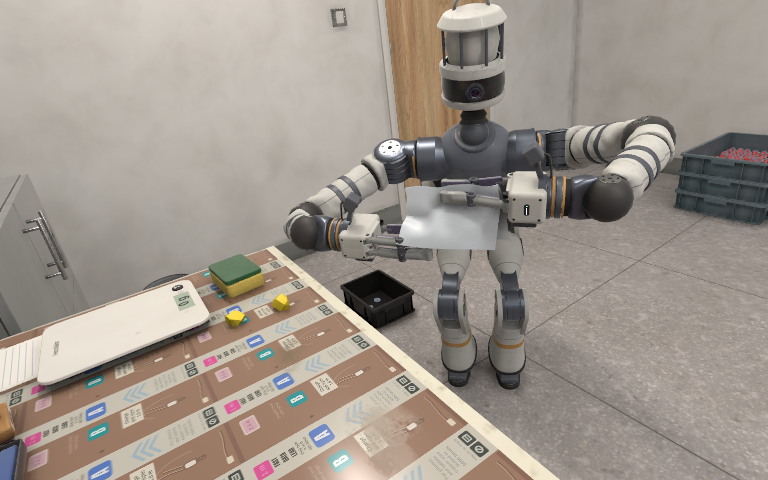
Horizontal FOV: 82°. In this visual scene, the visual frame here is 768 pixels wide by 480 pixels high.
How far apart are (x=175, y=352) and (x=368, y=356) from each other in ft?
0.911

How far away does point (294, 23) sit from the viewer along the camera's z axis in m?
2.221

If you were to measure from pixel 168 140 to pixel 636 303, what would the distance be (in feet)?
7.158

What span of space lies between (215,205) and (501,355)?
1.592 m

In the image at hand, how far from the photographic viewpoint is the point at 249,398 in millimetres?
514

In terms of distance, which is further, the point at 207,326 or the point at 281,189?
the point at 281,189

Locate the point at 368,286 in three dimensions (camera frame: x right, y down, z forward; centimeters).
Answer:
(-7.4, 22.2, 210.0)

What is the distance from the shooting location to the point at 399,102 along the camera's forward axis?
2.697m

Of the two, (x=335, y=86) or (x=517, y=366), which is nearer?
(x=517, y=366)

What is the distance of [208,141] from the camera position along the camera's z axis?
215.3cm

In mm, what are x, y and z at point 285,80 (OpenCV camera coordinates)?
(-509, -824, 2276)

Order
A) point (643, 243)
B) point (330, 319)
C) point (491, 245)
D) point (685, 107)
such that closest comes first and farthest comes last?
point (330, 319) < point (491, 245) < point (643, 243) < point (685, 107)

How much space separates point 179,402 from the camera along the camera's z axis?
1.713 feet

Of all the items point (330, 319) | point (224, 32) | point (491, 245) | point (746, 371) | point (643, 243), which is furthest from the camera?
point (643, 243)

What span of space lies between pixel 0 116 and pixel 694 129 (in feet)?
12.388

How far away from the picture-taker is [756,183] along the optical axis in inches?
87.61

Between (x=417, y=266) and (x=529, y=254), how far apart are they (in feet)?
1.930

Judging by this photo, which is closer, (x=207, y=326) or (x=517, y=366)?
(x=207, y=326)

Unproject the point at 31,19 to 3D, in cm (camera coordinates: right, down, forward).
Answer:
(-134.4, -84.1, 168.1)

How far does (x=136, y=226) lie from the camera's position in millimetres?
2082

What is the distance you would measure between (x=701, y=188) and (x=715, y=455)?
1.788 m

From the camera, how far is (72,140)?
6.087ft

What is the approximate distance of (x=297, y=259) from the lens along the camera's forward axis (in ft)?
8.499
